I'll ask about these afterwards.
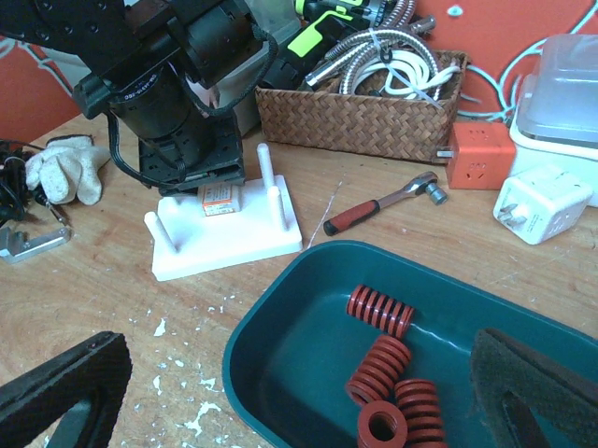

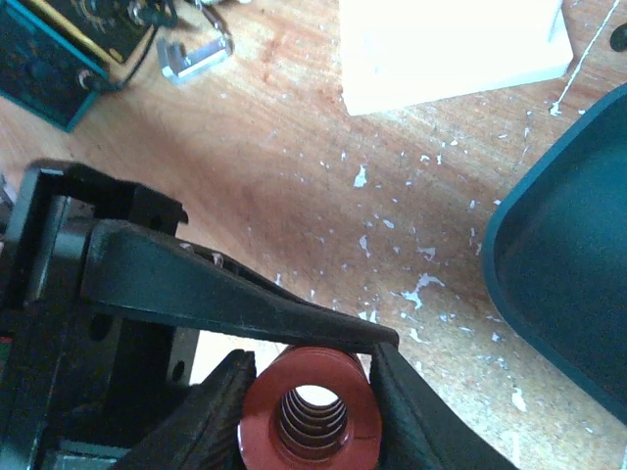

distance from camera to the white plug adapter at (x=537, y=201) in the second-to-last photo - 338 mm
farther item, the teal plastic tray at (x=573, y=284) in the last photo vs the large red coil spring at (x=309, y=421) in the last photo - the teal plastic tray
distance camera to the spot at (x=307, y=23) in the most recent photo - 357 mm
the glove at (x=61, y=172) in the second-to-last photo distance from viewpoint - 465 mm
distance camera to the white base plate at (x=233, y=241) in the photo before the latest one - 392 mm
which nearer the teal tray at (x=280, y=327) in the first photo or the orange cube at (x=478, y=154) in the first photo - the teal tray
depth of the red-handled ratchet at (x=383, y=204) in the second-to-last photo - 413 mm
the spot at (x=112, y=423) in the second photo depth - 102 mm
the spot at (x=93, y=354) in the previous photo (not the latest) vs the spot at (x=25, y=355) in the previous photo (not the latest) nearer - the spot at (x=93, y=354) in the previous photo (not the latest)
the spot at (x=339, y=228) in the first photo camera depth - 395 mm
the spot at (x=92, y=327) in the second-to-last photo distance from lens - 350 mm
